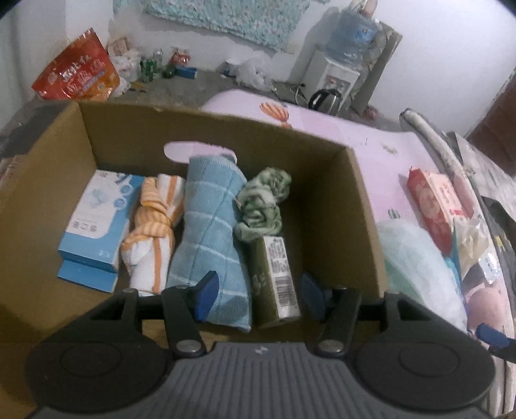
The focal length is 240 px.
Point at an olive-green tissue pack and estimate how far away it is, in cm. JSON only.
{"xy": [276, 279], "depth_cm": 19.1}
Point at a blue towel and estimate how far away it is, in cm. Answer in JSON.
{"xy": [210, 232], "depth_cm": 20.2}
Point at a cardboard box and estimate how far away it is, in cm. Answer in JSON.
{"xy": [361, 206], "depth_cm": 17.8}
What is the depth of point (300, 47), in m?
1.36
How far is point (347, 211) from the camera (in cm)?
19.5
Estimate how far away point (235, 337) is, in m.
0.20
